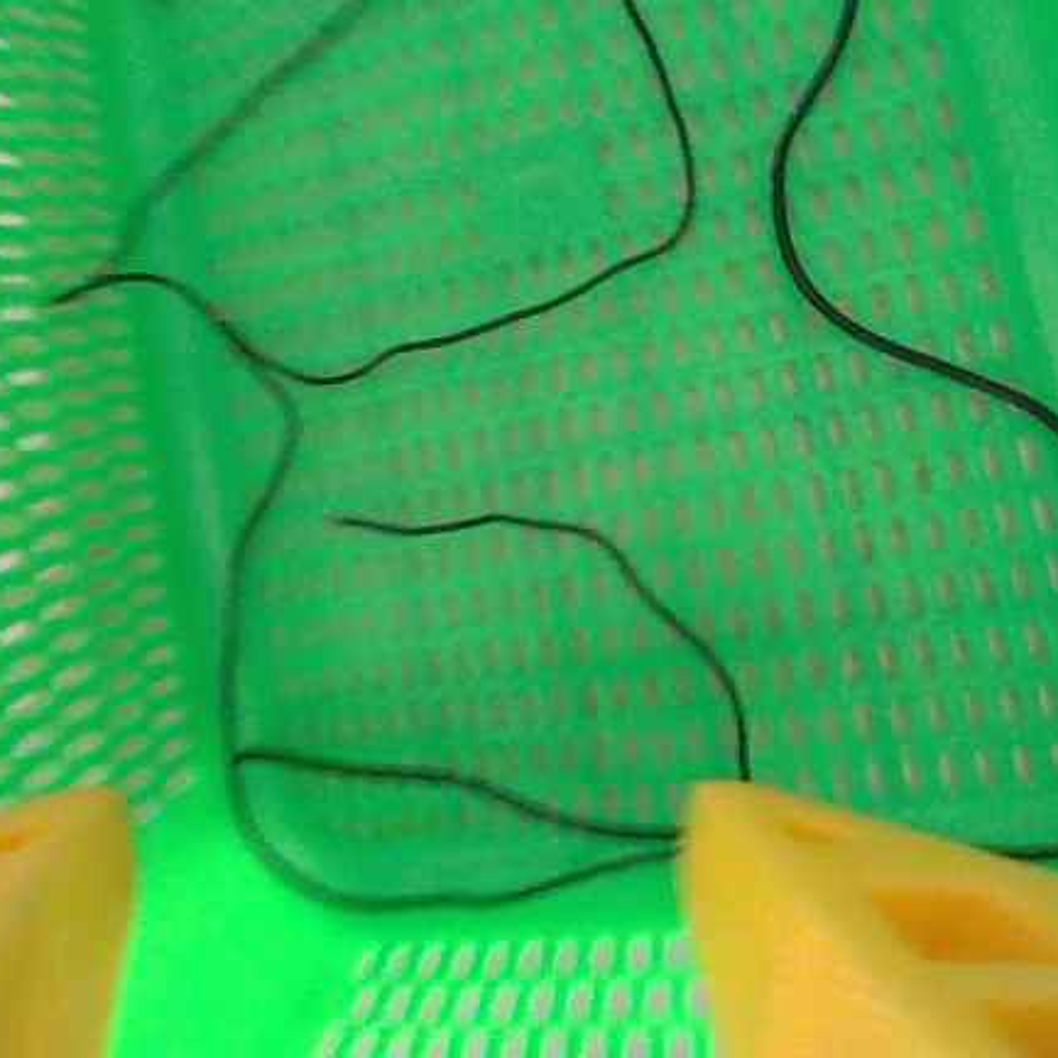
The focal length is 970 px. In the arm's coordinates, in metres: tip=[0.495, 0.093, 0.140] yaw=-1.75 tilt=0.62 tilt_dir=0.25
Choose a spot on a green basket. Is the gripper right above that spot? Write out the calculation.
Green basket: at (1, 483)
Where the gripper would land: (564, 683)
Offset right in the picture ≈ -0.105 m
Offset up in the picture ≈ 0.044 m
Picture right, in the arm's axes = (cos(yaw), sin(yaw)) = (cos(-1.75), sin(-1.75)) = (-0.178, -0.984)
Picture up, in the arm's axes = (-sin(yaw), cos(yaw)) = (0.984, -0.178)
Move = offset right · picture right + offset up · picture up = -0.105 · (-0.178, -0.984) + 0.044 · (0.984, -0.178) = (0.062, 0.095) m
New position = tip + move = (0.495, 0.093) + (0.062, 0.095) = (0.557, 0.188) m
Length of the move = √(0.062² + 0.095²) = 0.113 m
Lined up (within 0.02 m)? 0.113 ≥ 0.02, so no
